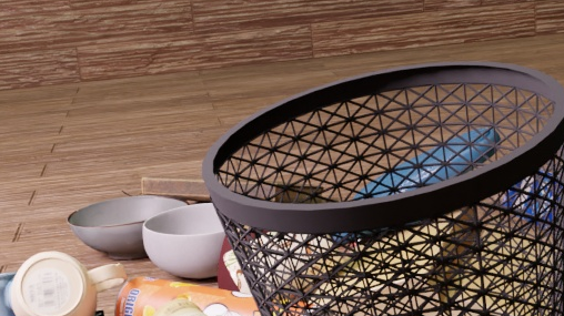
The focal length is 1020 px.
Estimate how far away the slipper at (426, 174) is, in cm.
107.4
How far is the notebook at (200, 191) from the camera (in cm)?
137.4
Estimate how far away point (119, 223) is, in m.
1.238
